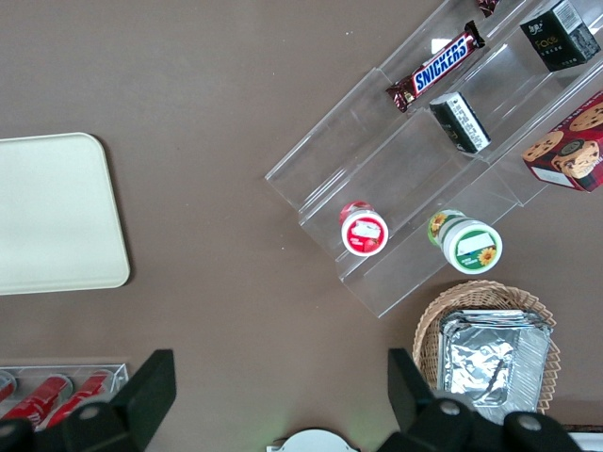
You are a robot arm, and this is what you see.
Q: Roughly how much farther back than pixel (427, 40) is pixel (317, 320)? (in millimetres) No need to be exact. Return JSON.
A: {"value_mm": 119}
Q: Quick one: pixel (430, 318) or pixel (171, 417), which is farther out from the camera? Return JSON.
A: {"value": "pixel (171, 417)"}
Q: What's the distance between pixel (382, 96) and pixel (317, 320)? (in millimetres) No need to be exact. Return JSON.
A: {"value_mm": 375}
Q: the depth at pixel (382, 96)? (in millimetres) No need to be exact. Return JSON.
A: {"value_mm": 543}
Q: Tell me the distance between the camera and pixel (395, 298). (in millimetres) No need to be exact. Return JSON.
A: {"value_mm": 575}
